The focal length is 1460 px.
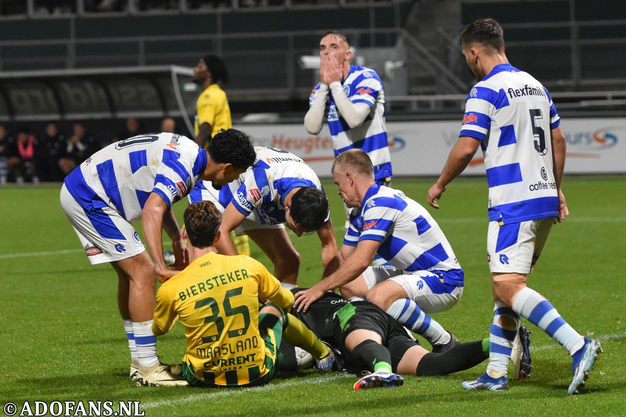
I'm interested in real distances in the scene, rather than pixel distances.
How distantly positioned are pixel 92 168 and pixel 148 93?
121ft

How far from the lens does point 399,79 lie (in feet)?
162

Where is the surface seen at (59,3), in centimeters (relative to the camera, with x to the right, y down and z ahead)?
(-1032, -834, 5919)

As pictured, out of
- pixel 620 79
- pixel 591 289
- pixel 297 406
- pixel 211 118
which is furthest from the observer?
pixel 620 79

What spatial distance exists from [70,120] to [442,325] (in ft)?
122

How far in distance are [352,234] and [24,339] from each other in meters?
2.74

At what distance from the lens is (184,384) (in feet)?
28.6

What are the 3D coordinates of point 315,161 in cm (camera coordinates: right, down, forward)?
(7, -132, 4072)

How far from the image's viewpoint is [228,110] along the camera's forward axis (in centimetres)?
1933

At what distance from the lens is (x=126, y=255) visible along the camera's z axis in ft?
29.7

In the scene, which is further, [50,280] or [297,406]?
[50,280]

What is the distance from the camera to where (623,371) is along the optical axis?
8742 mm

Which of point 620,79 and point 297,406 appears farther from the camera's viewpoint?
point 620,79

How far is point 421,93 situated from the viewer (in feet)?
164

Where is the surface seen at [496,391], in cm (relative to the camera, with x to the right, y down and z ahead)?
(101, 101, 800)

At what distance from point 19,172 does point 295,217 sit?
129 ft

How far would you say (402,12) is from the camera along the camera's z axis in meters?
54.2

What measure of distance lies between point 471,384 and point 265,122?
110 feet

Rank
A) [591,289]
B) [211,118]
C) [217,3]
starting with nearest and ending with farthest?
[591,289] → [211,118] → [217,3]

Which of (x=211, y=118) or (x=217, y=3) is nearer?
(x=211, y=118)

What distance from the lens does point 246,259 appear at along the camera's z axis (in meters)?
8.46

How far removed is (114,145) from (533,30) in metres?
41.4

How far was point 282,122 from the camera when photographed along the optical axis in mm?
41250
